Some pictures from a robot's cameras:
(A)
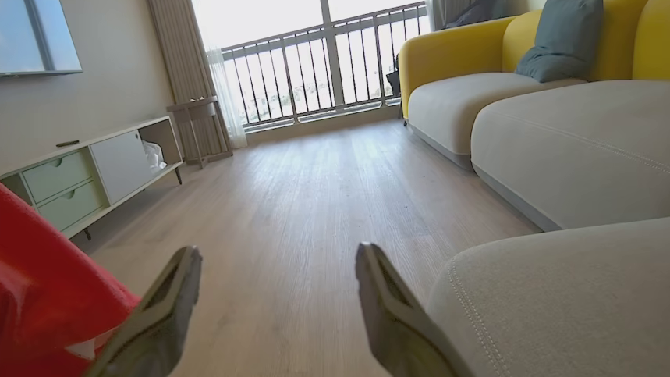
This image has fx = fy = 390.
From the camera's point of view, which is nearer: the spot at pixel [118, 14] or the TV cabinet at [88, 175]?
The TV cabinet at [88, 175]
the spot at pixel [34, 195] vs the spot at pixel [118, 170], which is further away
The spot at pixel [118, 170]
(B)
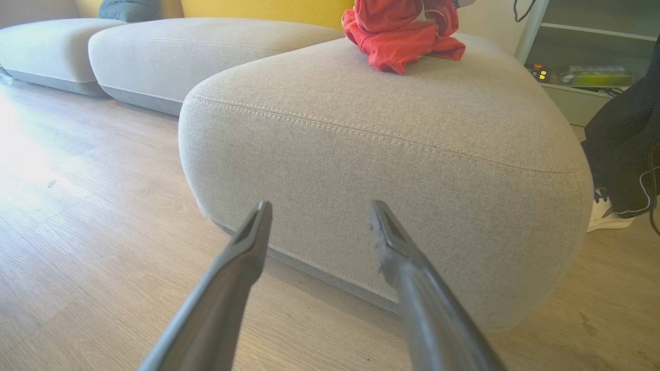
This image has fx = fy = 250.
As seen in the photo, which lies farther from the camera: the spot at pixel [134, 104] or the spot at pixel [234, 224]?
The spot at pixel [134, 104]
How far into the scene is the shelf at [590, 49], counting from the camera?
112 cm
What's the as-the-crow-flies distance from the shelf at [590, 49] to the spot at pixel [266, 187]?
167 cm
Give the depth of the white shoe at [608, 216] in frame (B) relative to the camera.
60 cm
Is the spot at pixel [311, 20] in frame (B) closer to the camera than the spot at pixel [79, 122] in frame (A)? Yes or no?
Yes
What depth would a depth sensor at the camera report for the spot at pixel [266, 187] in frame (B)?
34 cm
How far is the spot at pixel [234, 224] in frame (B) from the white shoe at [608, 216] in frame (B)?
89 cm
